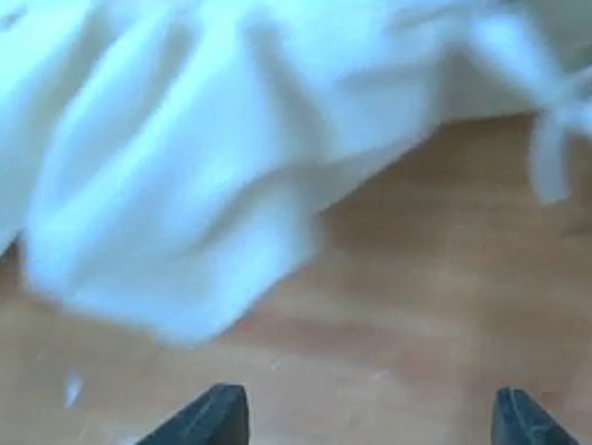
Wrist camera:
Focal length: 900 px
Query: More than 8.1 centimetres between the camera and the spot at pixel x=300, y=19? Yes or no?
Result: yes
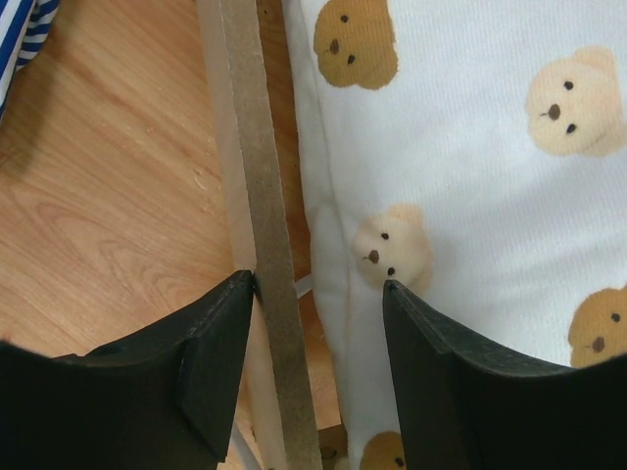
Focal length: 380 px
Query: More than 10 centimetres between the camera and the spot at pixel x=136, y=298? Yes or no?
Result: yes
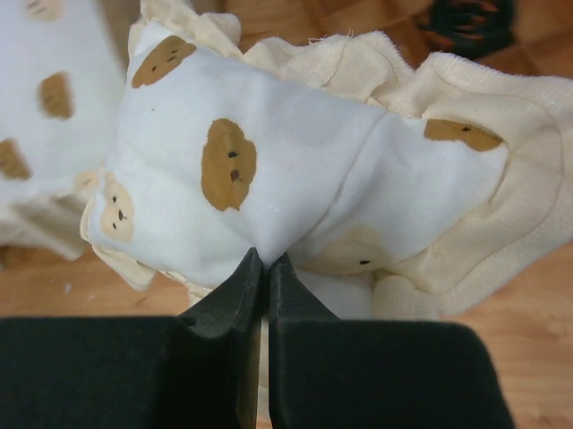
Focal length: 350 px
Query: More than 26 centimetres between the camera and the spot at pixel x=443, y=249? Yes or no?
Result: no
